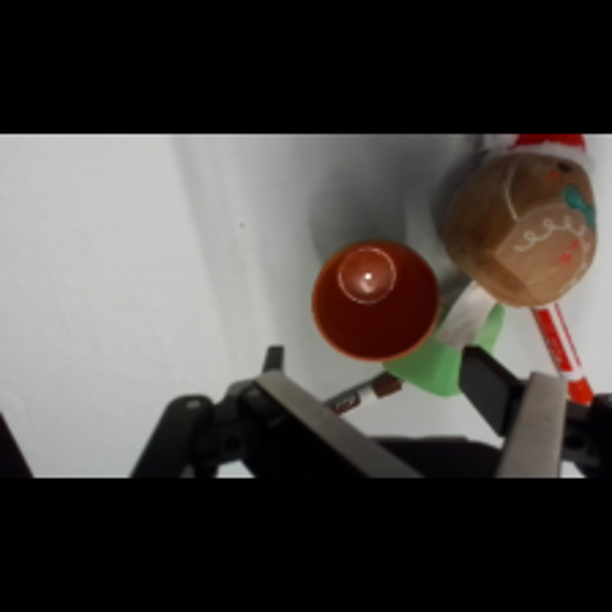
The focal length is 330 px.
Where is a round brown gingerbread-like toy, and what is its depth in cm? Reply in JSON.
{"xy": [523, 225], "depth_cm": 19.7}
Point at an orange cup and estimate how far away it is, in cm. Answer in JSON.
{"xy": [378, 301], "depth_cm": 28.8}
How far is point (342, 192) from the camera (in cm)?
27.8
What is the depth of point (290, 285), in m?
0.309
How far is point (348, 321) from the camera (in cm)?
26.8
